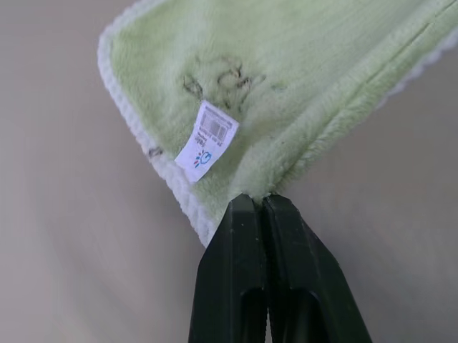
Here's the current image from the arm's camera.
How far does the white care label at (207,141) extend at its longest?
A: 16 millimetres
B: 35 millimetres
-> B: 35 millimetres
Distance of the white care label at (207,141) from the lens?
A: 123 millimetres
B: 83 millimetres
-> A: 123 millimetres
